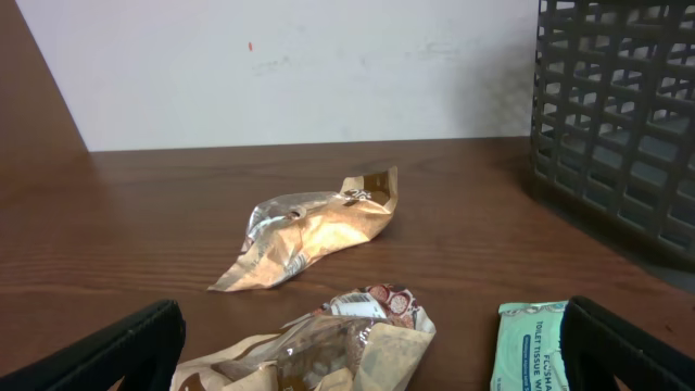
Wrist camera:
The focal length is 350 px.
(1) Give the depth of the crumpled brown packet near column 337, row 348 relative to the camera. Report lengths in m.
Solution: 0.228 metres
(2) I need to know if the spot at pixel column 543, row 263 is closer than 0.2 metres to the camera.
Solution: no
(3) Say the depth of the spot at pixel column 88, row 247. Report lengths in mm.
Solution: 408 millimetres
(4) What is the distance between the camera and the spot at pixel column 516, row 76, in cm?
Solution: 55.2 centimetres
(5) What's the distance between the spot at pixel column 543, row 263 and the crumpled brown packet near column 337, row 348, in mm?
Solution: 227 millimetres
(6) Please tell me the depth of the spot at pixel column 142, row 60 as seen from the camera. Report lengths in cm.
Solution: 57.8 centimetres
